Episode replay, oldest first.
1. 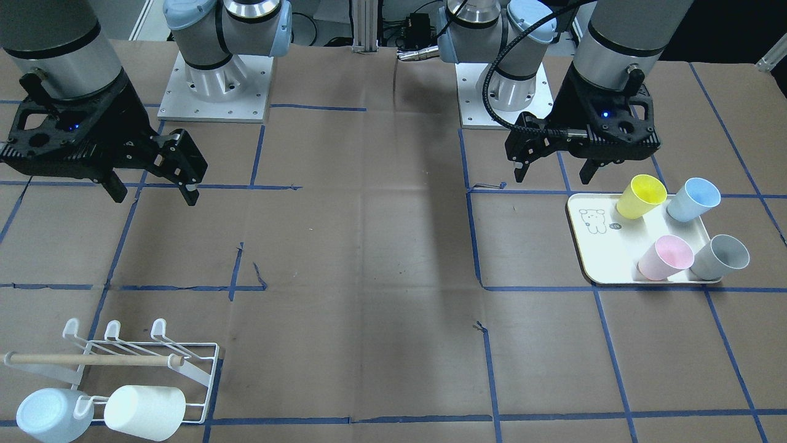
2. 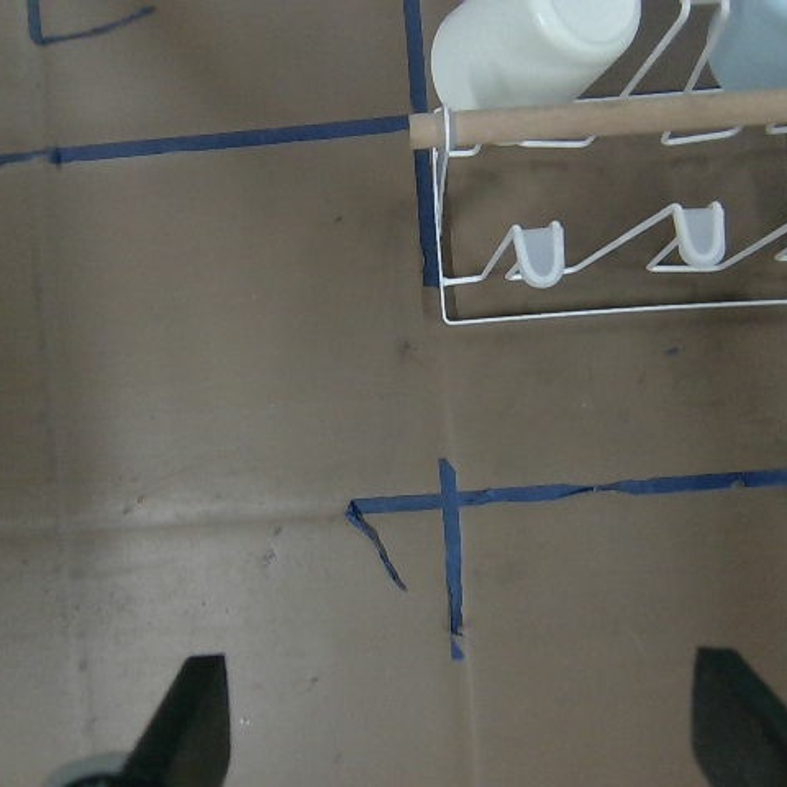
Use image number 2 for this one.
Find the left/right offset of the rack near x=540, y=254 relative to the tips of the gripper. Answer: right: 4.5 cm
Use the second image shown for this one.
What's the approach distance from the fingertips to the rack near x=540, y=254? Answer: 16.7 cm
